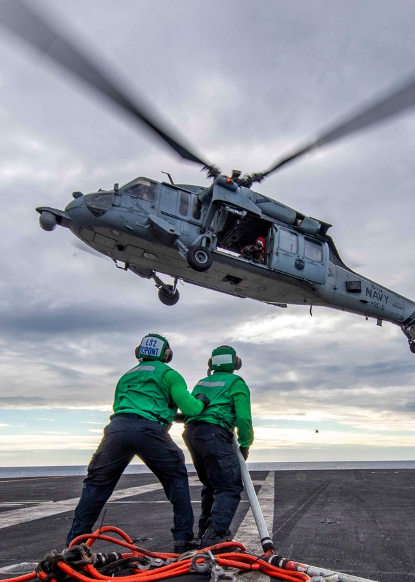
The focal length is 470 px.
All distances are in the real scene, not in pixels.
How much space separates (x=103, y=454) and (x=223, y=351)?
1.65 metres

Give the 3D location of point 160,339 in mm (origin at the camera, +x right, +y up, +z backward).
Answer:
(-474, -498, -4812)

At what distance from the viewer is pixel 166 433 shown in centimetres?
444

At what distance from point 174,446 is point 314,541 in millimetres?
1644

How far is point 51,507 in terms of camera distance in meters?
7.46

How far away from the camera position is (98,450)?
13.7 ft

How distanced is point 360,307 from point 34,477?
52.6ft

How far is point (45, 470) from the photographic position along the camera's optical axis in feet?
151

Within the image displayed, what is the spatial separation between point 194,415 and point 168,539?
1.41 metres

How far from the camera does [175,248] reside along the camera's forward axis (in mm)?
12546

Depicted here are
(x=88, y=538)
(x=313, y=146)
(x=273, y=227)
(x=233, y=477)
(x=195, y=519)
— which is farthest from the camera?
(x=273, y=227)

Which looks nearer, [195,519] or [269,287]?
[195,519]

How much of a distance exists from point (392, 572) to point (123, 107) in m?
9.90

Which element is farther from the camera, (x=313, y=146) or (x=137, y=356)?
(x=313, y=146)

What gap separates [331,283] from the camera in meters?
14.9

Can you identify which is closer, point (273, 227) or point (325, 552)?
point (325, 552)

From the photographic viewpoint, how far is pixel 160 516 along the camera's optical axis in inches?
250

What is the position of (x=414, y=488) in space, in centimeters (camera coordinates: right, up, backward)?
(476, -454, -1026)

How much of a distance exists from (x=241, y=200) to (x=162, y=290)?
354 centimetres

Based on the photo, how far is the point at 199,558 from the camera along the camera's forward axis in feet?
10.7

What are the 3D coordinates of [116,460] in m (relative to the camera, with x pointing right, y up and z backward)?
(-0.81, -1.50, -4.13)

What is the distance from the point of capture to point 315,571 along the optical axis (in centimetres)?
291

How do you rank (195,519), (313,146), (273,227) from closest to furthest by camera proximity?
(195,519) → (313,146) → (273,227)
